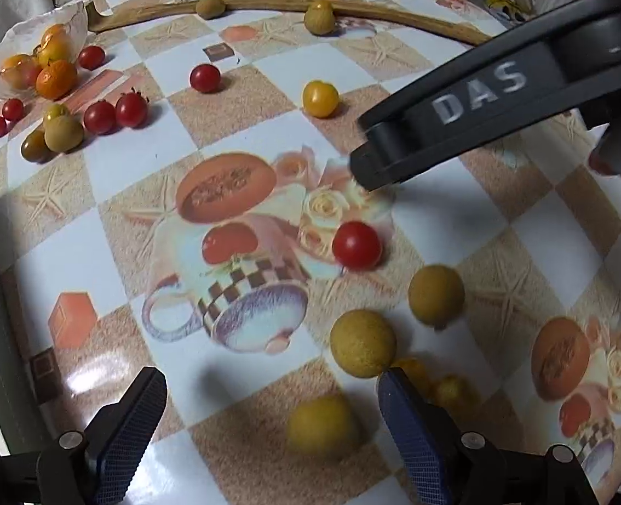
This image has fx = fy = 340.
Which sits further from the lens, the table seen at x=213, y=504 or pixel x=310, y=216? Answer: pixel x=310, y=216
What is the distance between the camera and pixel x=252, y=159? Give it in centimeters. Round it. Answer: 18
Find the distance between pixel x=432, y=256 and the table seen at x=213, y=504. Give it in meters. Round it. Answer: 0.15
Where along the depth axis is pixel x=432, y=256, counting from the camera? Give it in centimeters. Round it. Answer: 16
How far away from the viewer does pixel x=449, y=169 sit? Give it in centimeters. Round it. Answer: 19
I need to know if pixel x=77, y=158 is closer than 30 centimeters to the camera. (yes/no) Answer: Yes
